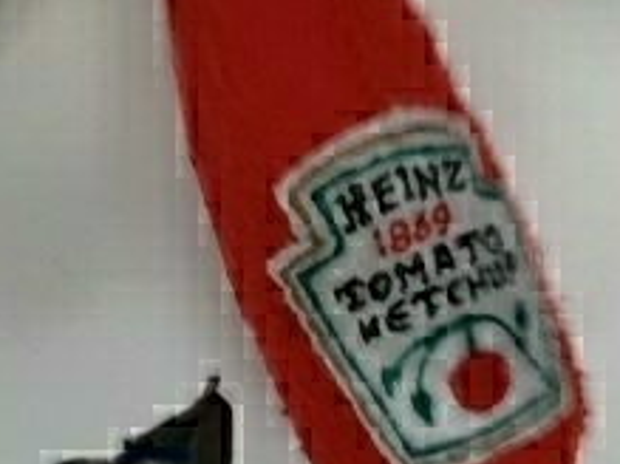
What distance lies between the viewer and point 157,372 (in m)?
0.213

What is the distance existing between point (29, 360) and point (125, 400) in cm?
2.6

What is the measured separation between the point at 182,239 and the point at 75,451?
0.190ft

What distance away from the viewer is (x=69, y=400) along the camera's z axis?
0.210 m

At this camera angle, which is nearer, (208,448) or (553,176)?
(208,448)

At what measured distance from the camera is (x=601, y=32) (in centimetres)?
22.3

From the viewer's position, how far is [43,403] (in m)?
0.210

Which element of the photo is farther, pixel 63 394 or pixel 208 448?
pixel 63 394

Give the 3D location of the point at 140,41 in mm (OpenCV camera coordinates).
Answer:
(-42, -47, 216)

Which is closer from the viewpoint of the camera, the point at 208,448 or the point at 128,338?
the point at 208,448

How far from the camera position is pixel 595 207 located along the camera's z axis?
0.219 metres

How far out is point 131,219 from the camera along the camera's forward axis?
0.704 ft

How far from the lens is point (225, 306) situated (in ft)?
0.712

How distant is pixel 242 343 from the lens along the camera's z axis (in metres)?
0.216

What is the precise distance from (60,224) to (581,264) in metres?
0.128

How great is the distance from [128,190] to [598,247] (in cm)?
11.6

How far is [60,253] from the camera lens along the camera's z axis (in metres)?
0.213

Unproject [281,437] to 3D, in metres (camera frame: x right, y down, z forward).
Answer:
(-0.007, 0.051, 0.214)

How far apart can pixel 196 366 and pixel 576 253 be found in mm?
97

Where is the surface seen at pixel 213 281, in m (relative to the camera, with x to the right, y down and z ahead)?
(-0.024, 0.012, 0.217)

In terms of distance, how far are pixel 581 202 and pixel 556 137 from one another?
0.68 inches
